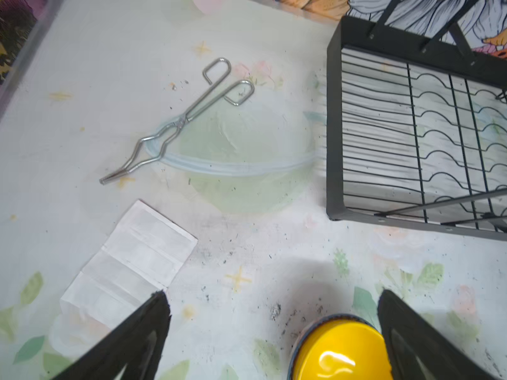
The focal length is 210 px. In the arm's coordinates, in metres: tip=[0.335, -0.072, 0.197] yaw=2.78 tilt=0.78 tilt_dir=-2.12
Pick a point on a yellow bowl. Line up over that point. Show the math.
Yellow bowl: pixel (340, 350)
Where the gripper would land: (246, 273)
Error right in the image ≈ 0.097 m
Error up in the image ≈ -0.069 m
Image right, in the arm's axes = (cos(yaw), sin(yaw)) = (cos(2.78), sin(2.78)) = (-0.935, 0.354)
Image up, in the arm's axes = (-sin(yaw), cos(yaw)) = (-0.354, -0.935)
Move = error right * image right + error up * image up = 0.097 * (-0.935, 0.354) + (-0.069) * (-0.354, -0.935) = (-0.066, 0.099) m
New position = tip + move = (0.335, -0.072) + (-0.066, 0.099) = (0.269, 0.027) m
Length of the move = sqrt((-0.066)^2 + 0.099^2) = 0.119 m
Lined up before moving (within 0.02 m)? 0.119 >= 0.02, so no
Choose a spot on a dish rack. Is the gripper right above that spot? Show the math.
Dish rack: pixel (448, 155)
Where the gripper would land: (246, 273)
Error right in the image ≈ 0.329 m
Error up in the image ≈ 0.166 m
Image right, in the arm's axes = (cos(yaw), sin(yaw)) = (cos(2.78), sin(2.78)) = (-0.935, 0.354)
Image up, in the arm's axes = (-sin(yaw), cos(yaw)) = (-0.354, -0.935)
Move = error right * image right + error up * image up = 0.329 * (-0.935, 0.354) + 0.166 * (-0.354, -0.935) = (-0.366, -0.039) m
New position = tip + move = (0.335, -0.072) + (-0.366, -0.039) = (-0.031, -0.111) m
Length of the move = sqrt((-0.366)^2 + (-0.039)^2) = 0.368 m
Lined up (within 0.02 m)? 0.368 >= 0.02, so no
